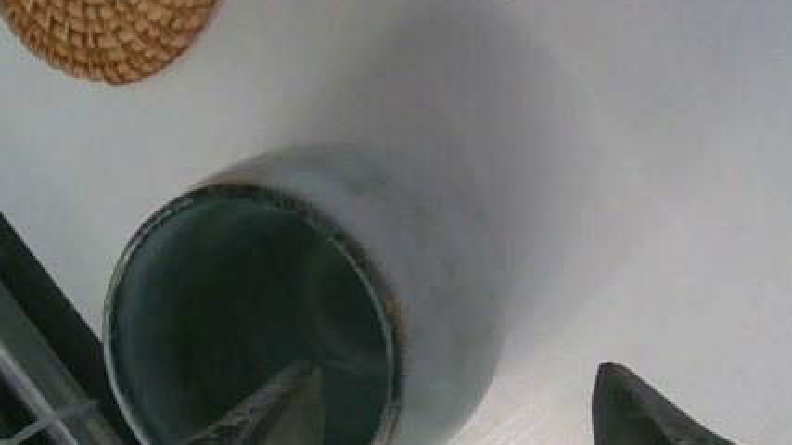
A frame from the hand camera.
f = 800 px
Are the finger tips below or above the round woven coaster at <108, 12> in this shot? below
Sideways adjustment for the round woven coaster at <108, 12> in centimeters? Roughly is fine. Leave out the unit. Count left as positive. 12
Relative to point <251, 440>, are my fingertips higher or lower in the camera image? higher
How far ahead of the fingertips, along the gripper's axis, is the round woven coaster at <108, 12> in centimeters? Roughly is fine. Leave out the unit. 17
